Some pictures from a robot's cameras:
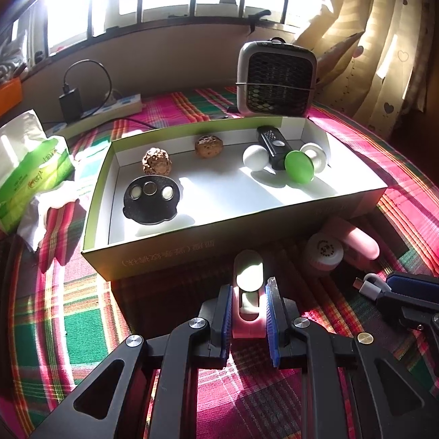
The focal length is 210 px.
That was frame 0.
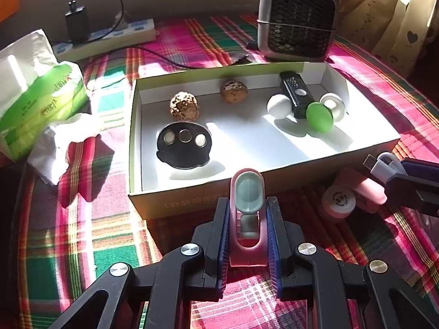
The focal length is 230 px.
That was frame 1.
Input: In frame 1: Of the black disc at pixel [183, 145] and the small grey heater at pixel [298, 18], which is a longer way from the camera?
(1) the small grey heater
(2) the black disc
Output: (1) the small grey heater
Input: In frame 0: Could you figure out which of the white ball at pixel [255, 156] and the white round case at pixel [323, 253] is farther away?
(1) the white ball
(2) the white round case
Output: (1) the white ball
